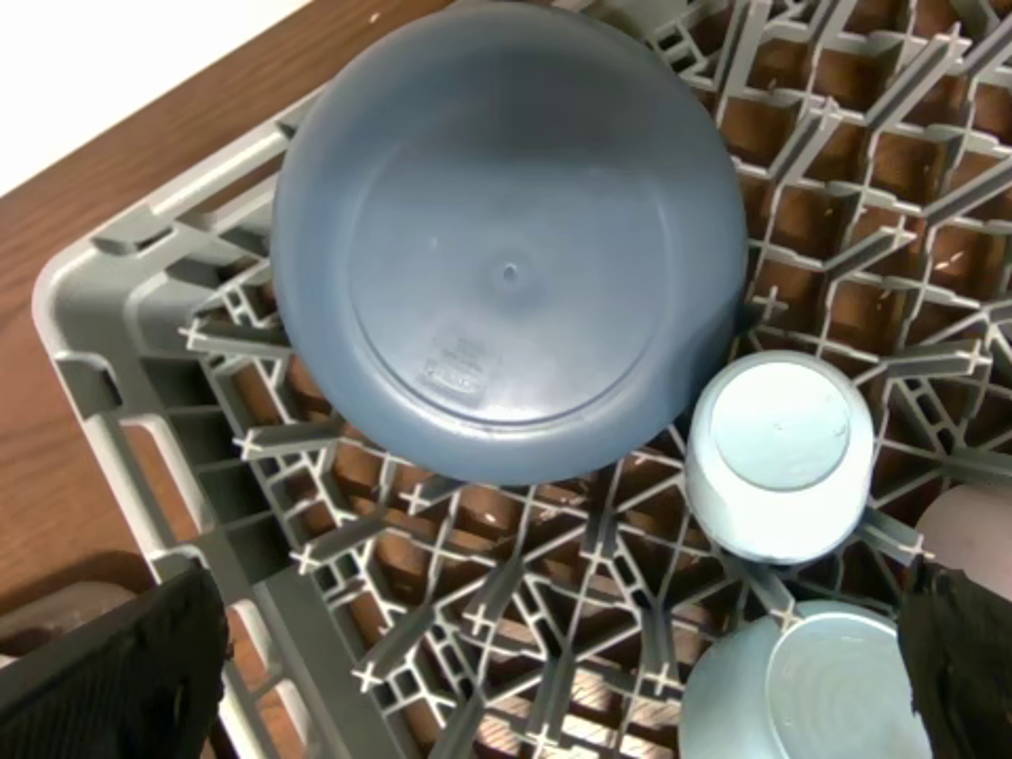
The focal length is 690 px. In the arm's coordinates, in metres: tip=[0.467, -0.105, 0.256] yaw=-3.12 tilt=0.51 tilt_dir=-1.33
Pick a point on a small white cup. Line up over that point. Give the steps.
Small white cup: at (781, 429)
Spot straight below the gripper: (611, 481)
Offset right in the image ~ 0.060 m
Offset up in the image ~ 0.027 m
Image right, in the arm's axes = (cos(yaw), sin(yaw)) = (cos(-3.12), sin(-3.12)) = (-1.000, -0.022)
Image up, in the arm's axes = (-sin(yaw), cos(yaw)) = (0.022, -1.000)
Move = offset right * image right + offset up * image up = 0.060 * (-1.000, -0.022) + 0.027 * (0.022, -1.000) = (-0.059, -0.028) m
Goal = tip + move = (0.467, -0.105) + (-0.059, -0.028) = (0.408, -0.133) m
Distance to move = sqrt((-0.059)**2 + (-0.028)**2) = 0.065 m
Lined up to begin with (within 0.02 m)? 0.065 >= 0.02, so no
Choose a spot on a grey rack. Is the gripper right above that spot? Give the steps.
Grey rack: at (473, 612)
Spot straight below the gripper: (611, 481)
Offset right in the image ~ -0.063 m
Offset up in the image ~ -0.059 m
Image right, in the arm's axes = (cos(yaw), sin(yaw)) = (cos(-3.12), sin(-3.12)) = (-1.000, -0.022)
Image up, in the arm's axes = (-sin(yaw), cos(yaw)) = (0.022, -1.000)
Move = offset right * image right + offset up * image up = -0.063 * (-1.000, -0.022) + (-0.059) * (0.022, -1.000) = (0.062, 0.060) m
Goal = tip + move = (0.467, -0.105) + (0.062, 0.060) = (0.529, -0.045) m
Distance to move = sqrt(0.062**2 + 0.060**2) = 0.086 m
Lined up (within 0.02 m)? 0.086 >= 0.02, so no
